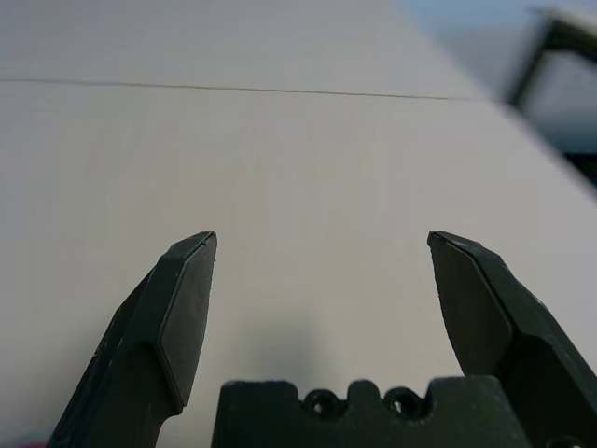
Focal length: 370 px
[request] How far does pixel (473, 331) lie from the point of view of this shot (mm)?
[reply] I'd estimate 93 millimeters.
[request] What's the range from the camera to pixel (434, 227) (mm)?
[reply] It's 240 millimeters away.
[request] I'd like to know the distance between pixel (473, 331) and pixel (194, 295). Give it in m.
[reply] They're about 0.074 meters apart.
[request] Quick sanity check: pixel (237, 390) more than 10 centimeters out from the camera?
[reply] Nope.
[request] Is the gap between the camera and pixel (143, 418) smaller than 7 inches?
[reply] Yep.
